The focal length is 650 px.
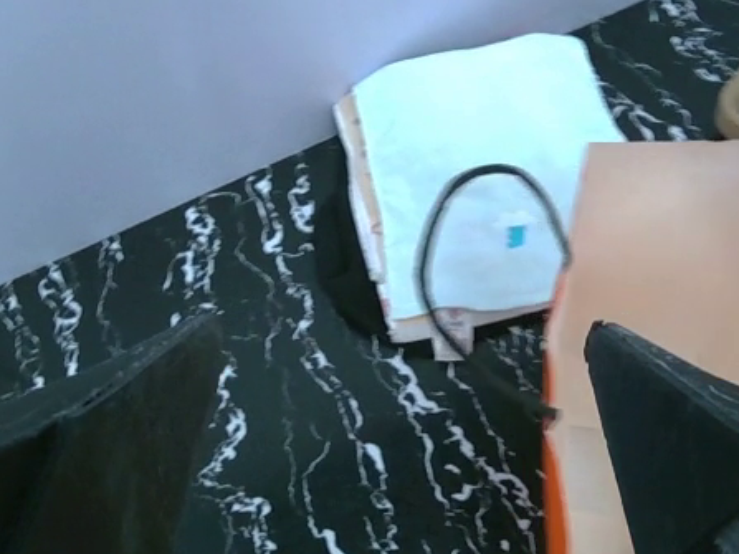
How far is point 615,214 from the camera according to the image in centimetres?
29.8

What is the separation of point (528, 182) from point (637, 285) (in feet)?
1.009

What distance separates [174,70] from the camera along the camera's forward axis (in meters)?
0.568

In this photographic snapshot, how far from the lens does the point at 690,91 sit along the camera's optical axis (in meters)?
0.643

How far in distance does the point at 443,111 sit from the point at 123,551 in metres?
0.558

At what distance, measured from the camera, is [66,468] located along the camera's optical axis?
8.8cm

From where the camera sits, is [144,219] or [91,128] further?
[144,219]

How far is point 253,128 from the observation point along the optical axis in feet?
2.156

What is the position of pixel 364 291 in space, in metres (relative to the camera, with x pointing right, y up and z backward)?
(-0.003, -0.013, -0.577)

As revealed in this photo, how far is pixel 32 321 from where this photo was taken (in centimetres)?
66.7

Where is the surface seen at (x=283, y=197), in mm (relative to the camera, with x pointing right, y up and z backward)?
(-89, 84, -681)

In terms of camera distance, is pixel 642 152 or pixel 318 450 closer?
pixel 642 152

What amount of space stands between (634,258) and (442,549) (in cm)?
30.0

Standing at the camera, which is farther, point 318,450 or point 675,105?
point 675,105

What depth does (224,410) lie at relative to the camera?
0.580 m

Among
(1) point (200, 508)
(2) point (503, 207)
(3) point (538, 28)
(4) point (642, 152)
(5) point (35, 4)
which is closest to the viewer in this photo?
(4) point (642, 152)

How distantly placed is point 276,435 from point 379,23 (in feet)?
1.280

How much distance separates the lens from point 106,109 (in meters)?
0.575

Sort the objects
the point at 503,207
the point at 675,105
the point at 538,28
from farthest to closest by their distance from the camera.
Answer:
the point at 538,28 > the point at 675,105 > the point at 503,207

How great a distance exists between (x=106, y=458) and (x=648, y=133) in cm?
64.3

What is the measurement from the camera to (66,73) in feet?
1.751

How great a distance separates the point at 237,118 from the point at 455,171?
22.2 cm

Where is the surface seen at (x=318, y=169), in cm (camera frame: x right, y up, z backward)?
(-5.4, 11.5, -69.0)
